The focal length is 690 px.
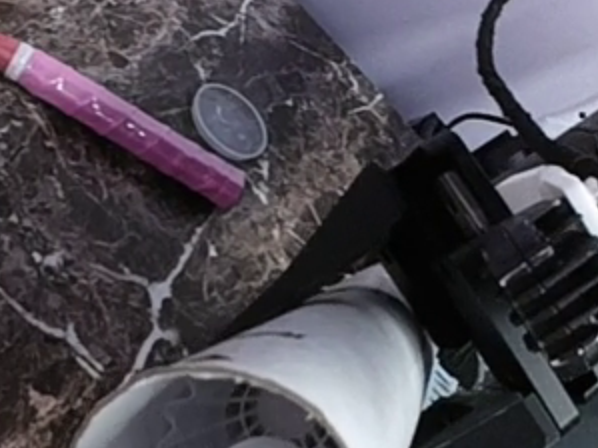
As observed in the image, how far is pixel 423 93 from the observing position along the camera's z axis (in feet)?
2.568

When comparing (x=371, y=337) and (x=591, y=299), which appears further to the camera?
(x=371, y=337)

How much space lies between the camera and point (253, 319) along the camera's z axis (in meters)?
0.224

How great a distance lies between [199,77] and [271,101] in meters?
0.075

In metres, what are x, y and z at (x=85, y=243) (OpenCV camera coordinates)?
(-0.119, 0.009, 0.370)

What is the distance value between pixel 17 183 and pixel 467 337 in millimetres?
254

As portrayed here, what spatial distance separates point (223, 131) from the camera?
1.653 ft

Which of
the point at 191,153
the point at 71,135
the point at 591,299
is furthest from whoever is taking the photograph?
the point at 191,153

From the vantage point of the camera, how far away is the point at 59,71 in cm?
38.7

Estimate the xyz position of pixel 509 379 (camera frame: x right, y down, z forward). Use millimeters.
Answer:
(69, 50, 215)

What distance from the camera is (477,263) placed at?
0.695 feet

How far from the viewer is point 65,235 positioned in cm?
36.3

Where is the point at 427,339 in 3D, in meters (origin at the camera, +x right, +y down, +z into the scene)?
(0.045, 0.040, 0.237)

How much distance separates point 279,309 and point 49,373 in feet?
0.510

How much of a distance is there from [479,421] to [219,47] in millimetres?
427

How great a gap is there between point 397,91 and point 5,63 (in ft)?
1.675

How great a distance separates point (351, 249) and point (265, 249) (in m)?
0.256

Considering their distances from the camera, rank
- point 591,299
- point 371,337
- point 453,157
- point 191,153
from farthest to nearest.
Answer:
1. point 191,153
2. point 453,157
3. point 371,337
4. point 591,299

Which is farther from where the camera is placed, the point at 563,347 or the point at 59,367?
the point at 59,367

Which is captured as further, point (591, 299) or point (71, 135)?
point (71, 135)

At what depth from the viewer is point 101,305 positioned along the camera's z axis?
0.357 metres

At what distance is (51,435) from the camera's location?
29.9 centimetres

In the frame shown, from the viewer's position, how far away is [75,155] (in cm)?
39.6
